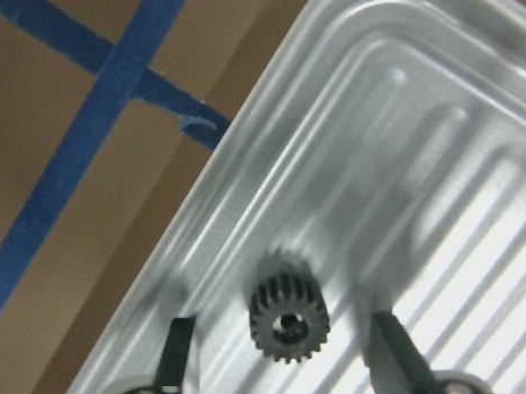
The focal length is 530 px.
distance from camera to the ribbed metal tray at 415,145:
14.4 cm
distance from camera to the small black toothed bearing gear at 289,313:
14.2 cm
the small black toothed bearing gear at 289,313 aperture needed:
2.1 cm
